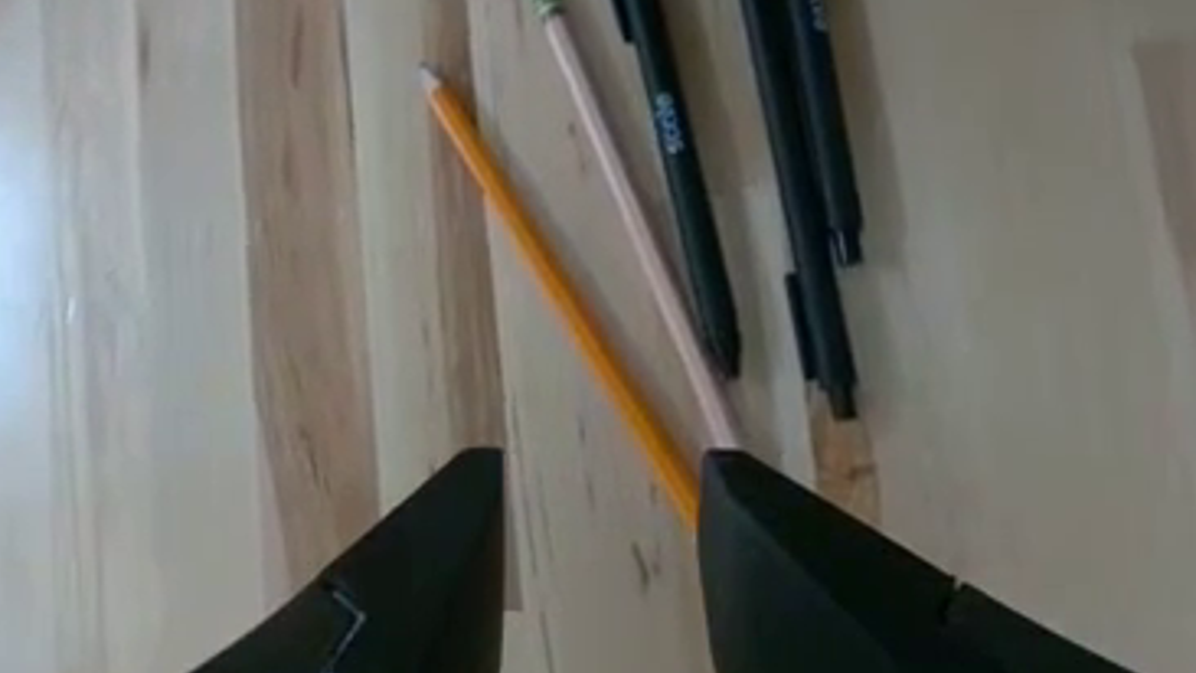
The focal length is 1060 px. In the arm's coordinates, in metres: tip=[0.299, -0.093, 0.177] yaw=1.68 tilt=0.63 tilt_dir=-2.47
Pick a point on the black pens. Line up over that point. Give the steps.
Black pens: at (789, 129)
Spot straight below the gripper: (824, 500)
Offset right in the image ≈ -0.003 m
Offset up in the image ≈ 0.102 m
Image right, in the arm's axes = (cos(yaw), sin(yaw)) = (cos(1.68), sin(1.68)) = (-0.109, 0.994)
Image up, in the arm's axes = (-sin(yaw), cos(yaw)) = (-0.994, -0.109)
Move = offset right * image right + offset up * image up = -0.003 * (-0.109, 0.994) + 0.102 * (-0.994, -0.109) = (-0.101, -0.014) m
New position = tip + move = (0.299, -0.093) + (-0.101, -0.014) = (0.198, -0.107) m
Distance to move = sqrt((-0.101)^2 + (-0.014)^2) = 0.102 m
Lined up already (within 0.02 m)? 0.102 >= 0.02, so no
